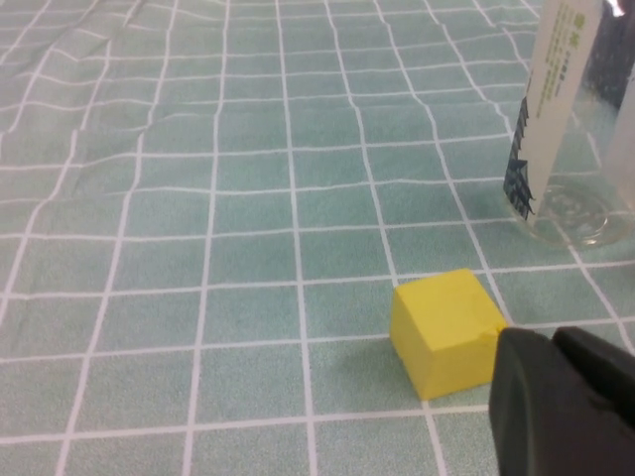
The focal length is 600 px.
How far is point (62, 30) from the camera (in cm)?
54.0
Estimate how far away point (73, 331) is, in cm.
27.9
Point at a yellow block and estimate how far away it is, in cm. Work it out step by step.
Location: (444, 332)
Edges: (433, 276), (465, 390)
Span in pixels = √((465 - 433)² + (390 - 276)²) = 118 px
True span ≈ 4.9 cm
Distance from the camera = focal length × true span / span in pixels = 600 × 4.9 / 118 = 24.9 cm
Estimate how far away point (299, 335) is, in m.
0.274
